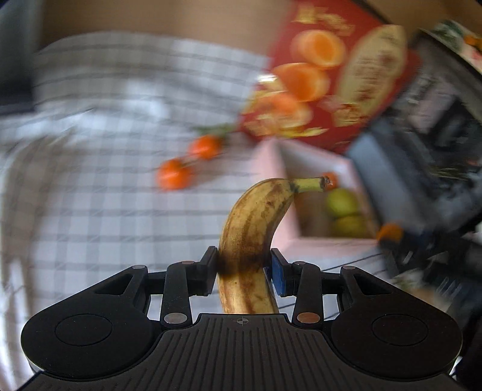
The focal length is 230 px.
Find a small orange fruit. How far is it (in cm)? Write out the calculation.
Position in the image: (174, 174)
Opposite edges: (171, 159), (177, 189)
Size in the image = √((177 - 171)² + (189 - 159)²) = 31 px
Physical size ≈ 4.4 cm
Distance from the camera = focal length × physical size / size in the image = 230 × 4.4 / 31 = 32.6 cm
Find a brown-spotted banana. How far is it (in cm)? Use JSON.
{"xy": [253, 220], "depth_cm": 13.6}
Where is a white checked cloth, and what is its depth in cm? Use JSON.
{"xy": [84, 212], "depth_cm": 24.9}
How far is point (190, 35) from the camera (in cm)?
31.7
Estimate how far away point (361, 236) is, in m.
0.338
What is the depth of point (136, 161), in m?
0.327
